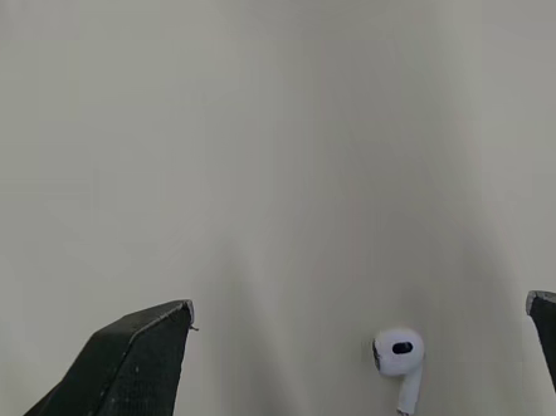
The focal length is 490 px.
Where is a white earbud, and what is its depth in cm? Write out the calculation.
Pixel: (398, 348)
Edges: (380, 372), (422, 372)
Span in the image = 422 - 380 = 42 px
True span: about 1.3 cm
Depth = focal length * true span / span in the image = 490 * 1.3 / 42 = 15.2 cm
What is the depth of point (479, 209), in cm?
15.3
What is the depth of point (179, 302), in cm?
10.1
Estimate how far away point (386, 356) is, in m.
0.145
